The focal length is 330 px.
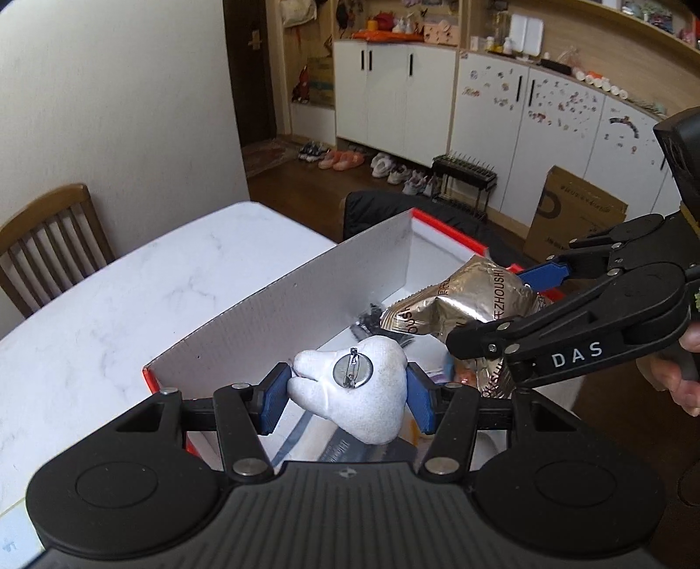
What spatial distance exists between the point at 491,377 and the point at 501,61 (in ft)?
5.731

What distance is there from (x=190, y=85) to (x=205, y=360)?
41.78 inches

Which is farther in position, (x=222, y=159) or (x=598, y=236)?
(x=222, y=159)

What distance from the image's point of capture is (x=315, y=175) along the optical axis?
2288 millimetres

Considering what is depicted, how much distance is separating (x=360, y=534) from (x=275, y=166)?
2.674 m

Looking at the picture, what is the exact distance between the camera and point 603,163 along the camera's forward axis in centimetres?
110.9

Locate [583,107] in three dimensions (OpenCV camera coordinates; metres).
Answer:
(1.100, -0.856, 1.041)

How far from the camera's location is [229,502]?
4.8 centimetres

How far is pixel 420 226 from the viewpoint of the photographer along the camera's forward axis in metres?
0.312

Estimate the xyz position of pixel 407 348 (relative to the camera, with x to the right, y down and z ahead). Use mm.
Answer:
(61, 56, 322)

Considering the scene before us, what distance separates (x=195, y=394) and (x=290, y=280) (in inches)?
4.69

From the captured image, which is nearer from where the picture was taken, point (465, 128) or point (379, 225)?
point (379, 225)

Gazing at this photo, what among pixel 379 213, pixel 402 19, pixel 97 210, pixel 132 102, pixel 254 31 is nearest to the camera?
pixel 379 213

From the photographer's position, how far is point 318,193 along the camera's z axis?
6.872 feet

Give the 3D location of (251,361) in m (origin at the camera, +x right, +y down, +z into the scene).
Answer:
(-0.080, 0.058, 0.262)

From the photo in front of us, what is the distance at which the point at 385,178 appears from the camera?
220.3 centimetres

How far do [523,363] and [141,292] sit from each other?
1.466ft

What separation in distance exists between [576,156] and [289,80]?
2.362 m

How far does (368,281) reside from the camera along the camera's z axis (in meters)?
0.326

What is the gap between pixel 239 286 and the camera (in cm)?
39.3

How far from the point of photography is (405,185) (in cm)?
200.5

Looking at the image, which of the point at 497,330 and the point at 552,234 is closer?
the point at 497,330

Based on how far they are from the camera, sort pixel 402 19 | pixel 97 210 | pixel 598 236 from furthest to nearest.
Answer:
pixel 402 19 → pixel 97 210 → pixel 598 236
